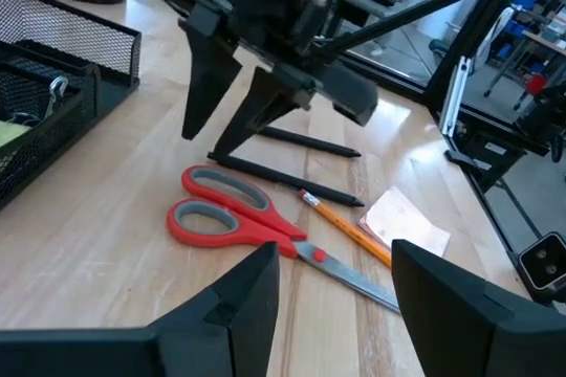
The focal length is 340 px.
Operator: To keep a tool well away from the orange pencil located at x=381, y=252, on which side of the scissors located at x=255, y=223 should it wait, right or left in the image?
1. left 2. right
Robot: 1
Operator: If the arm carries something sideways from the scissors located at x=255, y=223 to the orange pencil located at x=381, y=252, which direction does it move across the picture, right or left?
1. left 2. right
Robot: 2
